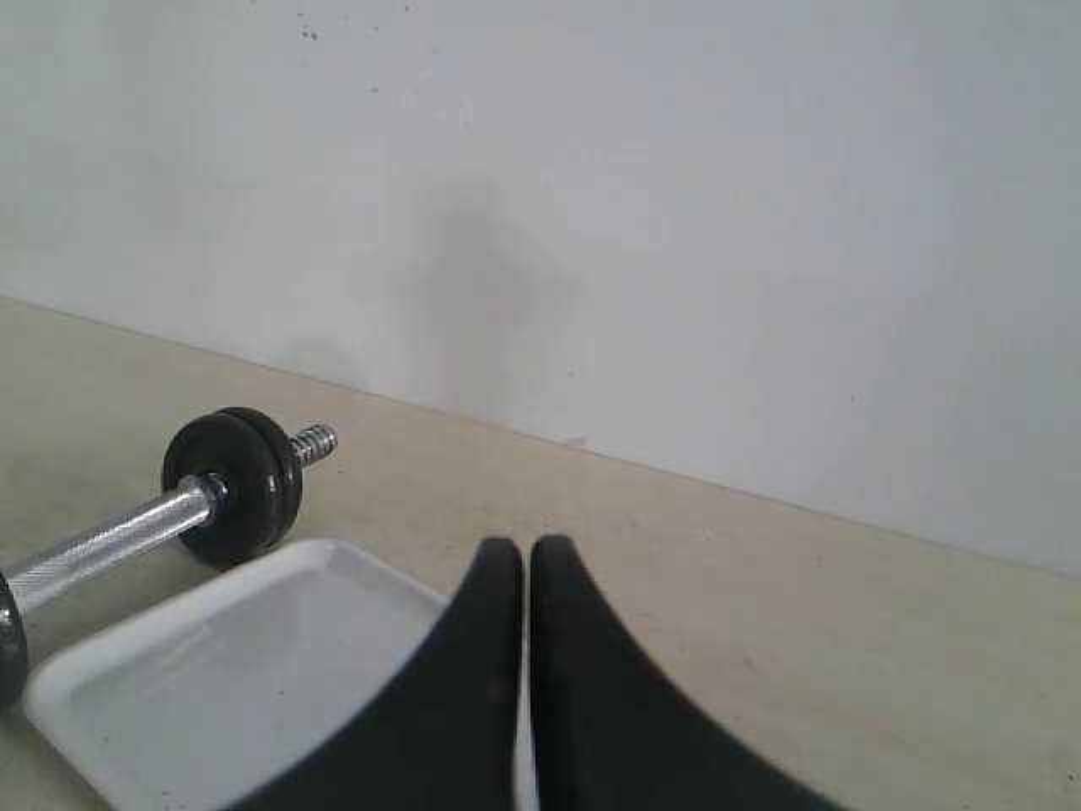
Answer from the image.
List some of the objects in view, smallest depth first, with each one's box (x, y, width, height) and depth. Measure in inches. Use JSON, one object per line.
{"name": "white plastic tray", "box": [24, 539, 422, 272], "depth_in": 16.1}
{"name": "black dumbbell", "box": [0, 407, 338, 303], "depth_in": 19.9}

